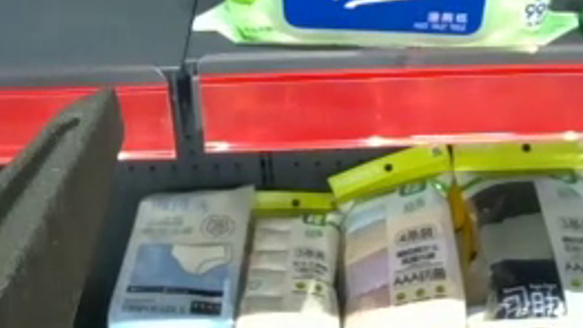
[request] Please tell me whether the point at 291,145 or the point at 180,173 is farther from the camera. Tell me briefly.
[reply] The point at 180,173.
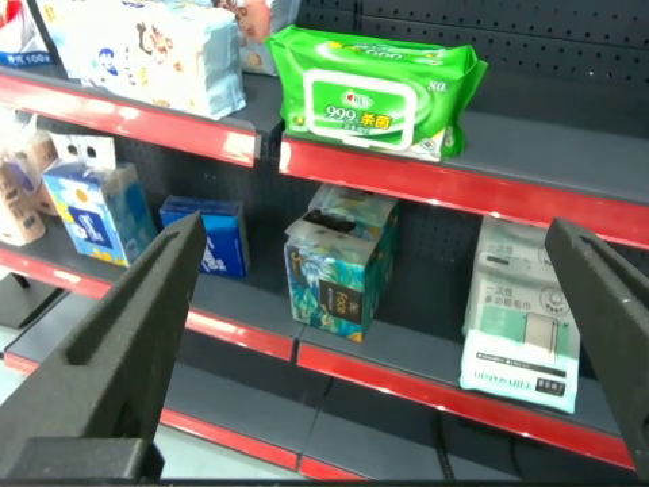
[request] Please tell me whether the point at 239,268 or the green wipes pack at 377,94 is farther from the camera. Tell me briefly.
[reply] The point at 239,268.
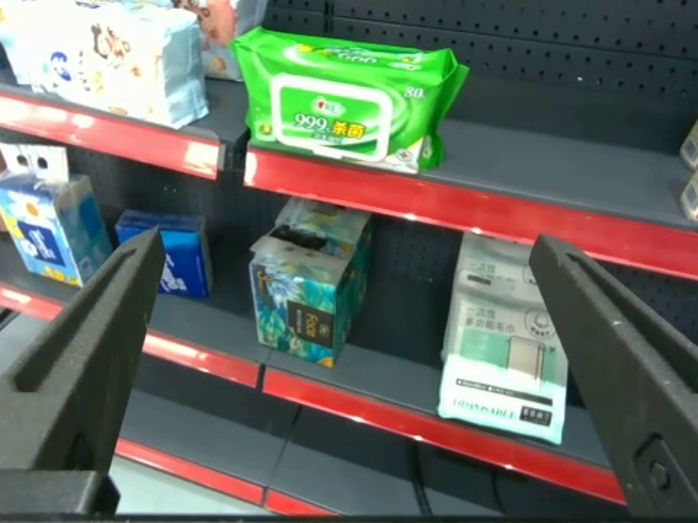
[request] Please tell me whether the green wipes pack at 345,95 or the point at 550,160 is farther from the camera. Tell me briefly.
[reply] The point at 550,160.
